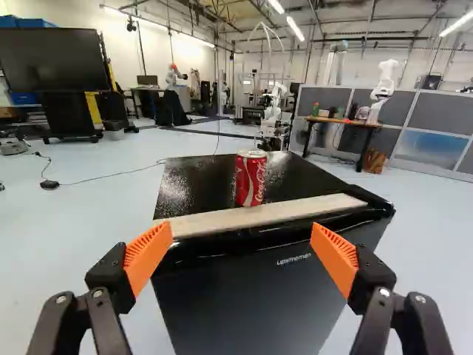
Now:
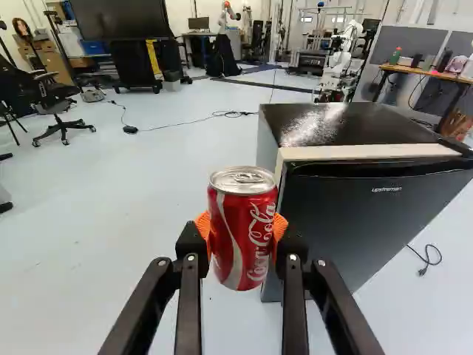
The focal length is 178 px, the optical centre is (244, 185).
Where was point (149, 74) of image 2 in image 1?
[87, 124]
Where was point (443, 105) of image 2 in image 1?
[359, 145]
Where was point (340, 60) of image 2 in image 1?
[272, 113]
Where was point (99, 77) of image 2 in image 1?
[26, 127]
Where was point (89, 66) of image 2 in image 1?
[16, 116]
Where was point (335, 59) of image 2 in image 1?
[268, 112]
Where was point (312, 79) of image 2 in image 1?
[255, 128]
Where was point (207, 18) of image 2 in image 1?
[155, 77]
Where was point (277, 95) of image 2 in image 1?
[223, 141]
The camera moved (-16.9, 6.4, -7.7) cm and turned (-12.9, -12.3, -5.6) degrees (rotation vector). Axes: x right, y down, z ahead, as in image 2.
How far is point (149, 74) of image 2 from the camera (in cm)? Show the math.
In image 1: (87, 124)
Lens distortion: small
Corrected for the turn = (87, 124) rotated by (12.9, 12.3, 5.6) degrees = (140, 75)
Disparity in x = 140 - 149 = -9 px, too small to triangulate
Depth by eye ≈ 358.0 cm
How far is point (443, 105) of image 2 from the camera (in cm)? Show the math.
In image 1: (359, 145)
Lens distortion: too large to triangulate
Depth by eye ≈ 253.5 cm
